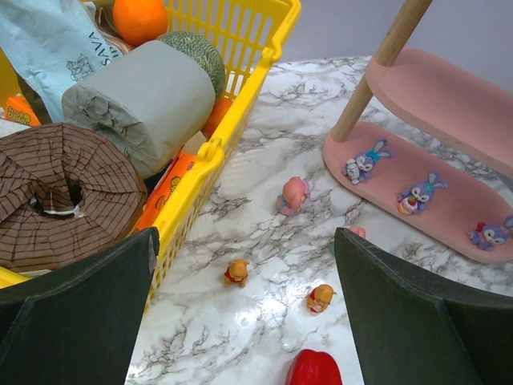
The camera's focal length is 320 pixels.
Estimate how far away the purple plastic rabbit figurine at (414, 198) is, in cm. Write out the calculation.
True size ≈ 8.1 cm
Edges: (398, 210), (441, 180)
Size in pixels = sqrt((441 - 398)^2 + (210 - 180)^2) = 52 px
Depth = focal length * true size / size in pixels = 320 * 8.1 / 52 = 49.8 cm
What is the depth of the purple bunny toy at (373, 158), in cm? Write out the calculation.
True size ≈ 7.5 cm
Edges: (348, 175), (388, 149)
Size in pixels = sqrt((388 - 348)^2 + (175 - 149)^2) = 48 px
Depth = focal length * true size / size in pixels = 320 * 7.5 / 48 = 50.0 cm
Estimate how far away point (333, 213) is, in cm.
53.9
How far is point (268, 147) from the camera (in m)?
0.589
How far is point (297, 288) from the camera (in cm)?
45.6
